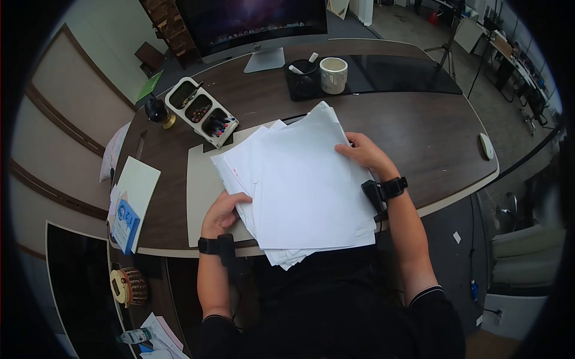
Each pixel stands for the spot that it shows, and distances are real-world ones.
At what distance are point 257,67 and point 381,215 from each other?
69.6 centimetres

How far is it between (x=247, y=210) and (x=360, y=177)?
0.892ft

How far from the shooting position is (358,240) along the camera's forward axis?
37.9 centimetres

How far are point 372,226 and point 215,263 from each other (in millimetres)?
361

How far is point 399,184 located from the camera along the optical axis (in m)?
0.315

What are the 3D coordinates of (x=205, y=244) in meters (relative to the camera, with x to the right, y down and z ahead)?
(-0.185, 0.136, 0.350)

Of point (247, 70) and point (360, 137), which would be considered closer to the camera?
point (360, 137)

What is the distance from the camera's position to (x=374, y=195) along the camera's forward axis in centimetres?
35.7

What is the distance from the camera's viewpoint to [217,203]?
0.373 metres

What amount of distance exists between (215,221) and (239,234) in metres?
0.089

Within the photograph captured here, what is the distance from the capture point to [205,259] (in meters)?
0.345

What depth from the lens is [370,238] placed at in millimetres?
379

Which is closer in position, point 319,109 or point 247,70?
point 319,109

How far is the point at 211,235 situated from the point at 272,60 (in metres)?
0.697

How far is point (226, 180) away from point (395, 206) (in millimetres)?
366

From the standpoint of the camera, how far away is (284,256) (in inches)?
14.57

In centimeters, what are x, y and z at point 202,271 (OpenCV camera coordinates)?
(-19.8, 19.9, 33.9)

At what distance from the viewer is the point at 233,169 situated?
437 mm

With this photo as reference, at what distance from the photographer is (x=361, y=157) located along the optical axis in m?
0.355

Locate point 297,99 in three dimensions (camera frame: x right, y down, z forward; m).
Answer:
(0.019, -0.267, 0.558)
